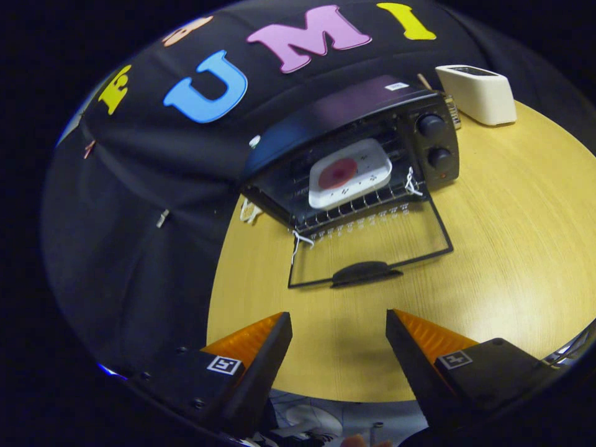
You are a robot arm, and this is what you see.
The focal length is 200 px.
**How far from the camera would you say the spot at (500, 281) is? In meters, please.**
About 0.144 meters.

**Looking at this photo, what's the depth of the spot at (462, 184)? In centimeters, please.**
It's about 25.4 centimeters away.

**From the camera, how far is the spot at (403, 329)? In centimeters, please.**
The spot at (403, 329) sits about 9.7 centimeters away.

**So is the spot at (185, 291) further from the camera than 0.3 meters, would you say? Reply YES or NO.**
YES

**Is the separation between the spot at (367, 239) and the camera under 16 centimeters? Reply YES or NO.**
NO

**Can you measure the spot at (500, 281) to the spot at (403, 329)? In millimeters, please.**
That's roughly 186 millimeters.

